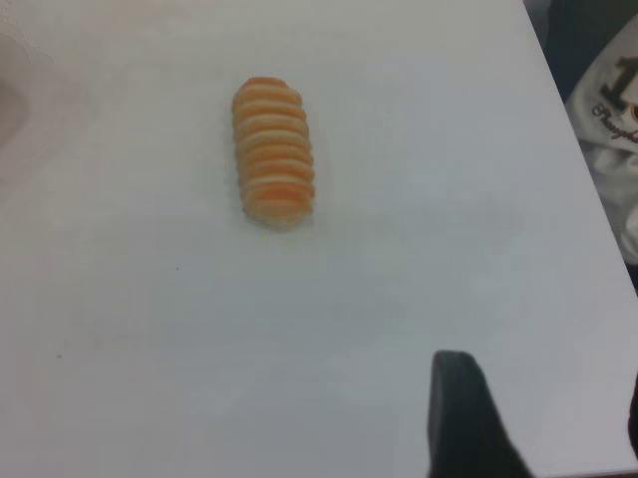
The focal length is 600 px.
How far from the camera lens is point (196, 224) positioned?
0.50 m

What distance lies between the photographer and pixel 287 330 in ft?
1.50

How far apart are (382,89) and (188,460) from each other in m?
0.38

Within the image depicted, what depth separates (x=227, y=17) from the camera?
0.63 meters

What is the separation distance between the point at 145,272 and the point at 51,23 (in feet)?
1.02

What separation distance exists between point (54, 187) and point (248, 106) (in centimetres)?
17.7

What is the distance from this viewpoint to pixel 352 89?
0.58m

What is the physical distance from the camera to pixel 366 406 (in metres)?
0.43

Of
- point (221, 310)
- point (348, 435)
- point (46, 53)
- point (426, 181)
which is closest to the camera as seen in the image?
point (348, 435)

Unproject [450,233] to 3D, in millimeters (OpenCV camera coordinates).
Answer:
(114, -9, 506)

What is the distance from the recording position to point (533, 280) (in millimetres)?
487

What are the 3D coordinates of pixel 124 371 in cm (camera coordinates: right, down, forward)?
(-13.6, 9.2, 43.7)

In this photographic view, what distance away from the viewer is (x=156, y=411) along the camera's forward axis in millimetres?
424

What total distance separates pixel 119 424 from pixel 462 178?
13.42 inches

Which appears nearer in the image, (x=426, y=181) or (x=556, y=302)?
(x=556, y=302)

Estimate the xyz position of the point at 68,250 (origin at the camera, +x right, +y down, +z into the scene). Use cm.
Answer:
(-19.5, 0.5, 48.5)

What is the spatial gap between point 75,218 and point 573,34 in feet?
2.03

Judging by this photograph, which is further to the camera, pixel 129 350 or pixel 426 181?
pixel 426 181

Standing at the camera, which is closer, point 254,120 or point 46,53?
point 254,120

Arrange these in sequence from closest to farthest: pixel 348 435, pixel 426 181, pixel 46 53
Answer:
pixel 348 435
pixel 426 181
pixel 46 53

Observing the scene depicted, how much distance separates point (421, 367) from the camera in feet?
1.46

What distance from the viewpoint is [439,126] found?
1.853 feet

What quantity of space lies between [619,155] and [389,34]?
0.27 m
